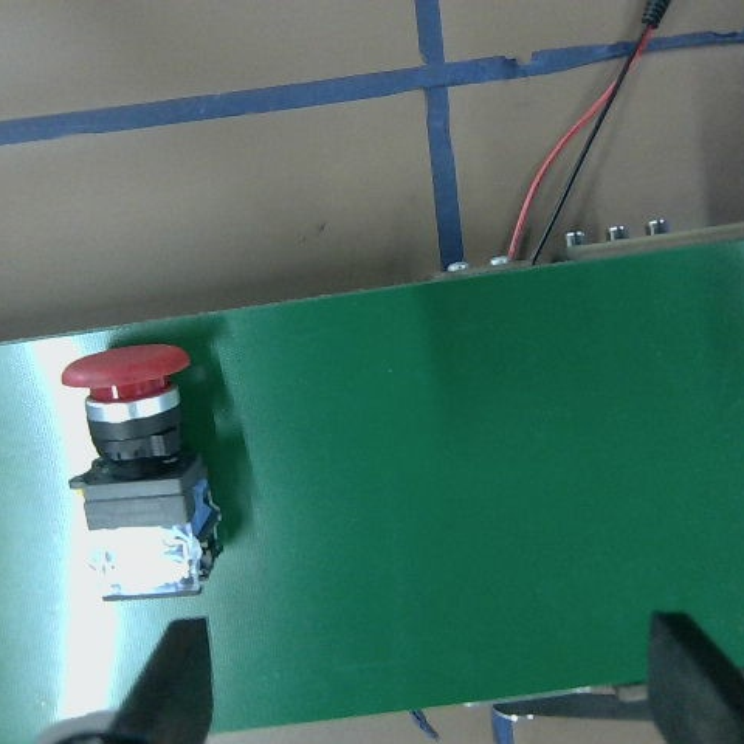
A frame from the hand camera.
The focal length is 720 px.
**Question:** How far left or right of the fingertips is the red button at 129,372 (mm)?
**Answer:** left 90 millimeters

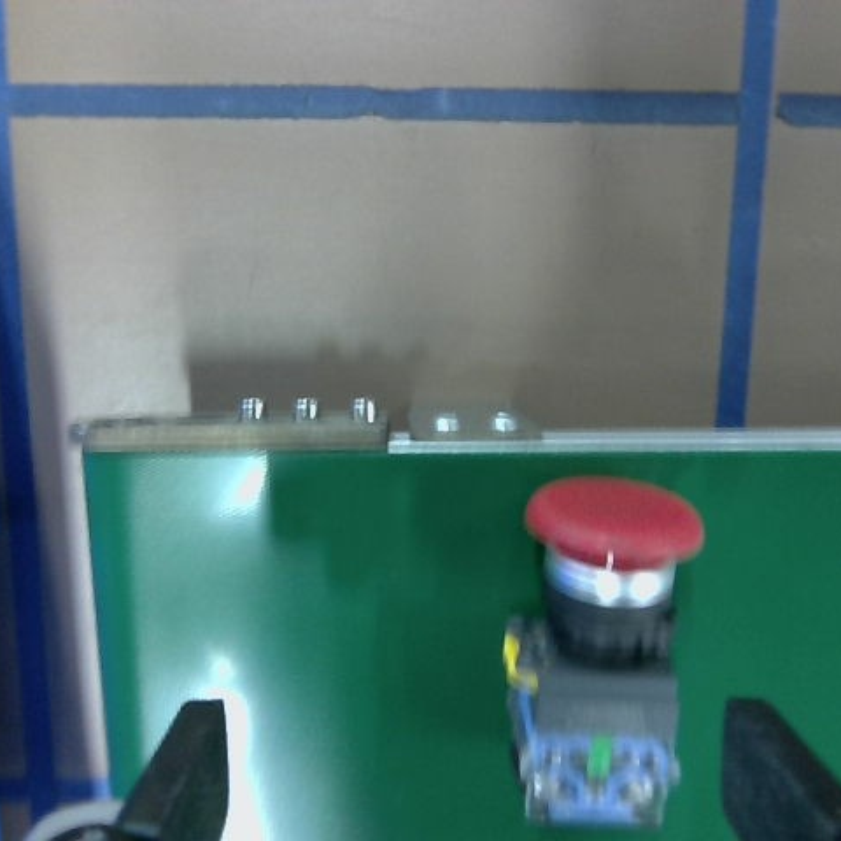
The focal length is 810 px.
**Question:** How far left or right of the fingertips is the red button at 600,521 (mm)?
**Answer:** right 31 millimeters

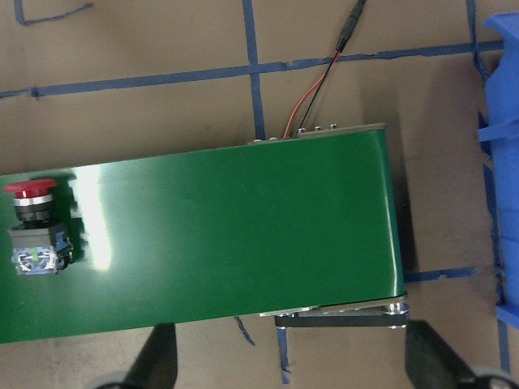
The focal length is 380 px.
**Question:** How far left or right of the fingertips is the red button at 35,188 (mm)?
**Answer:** left 208 millimeters

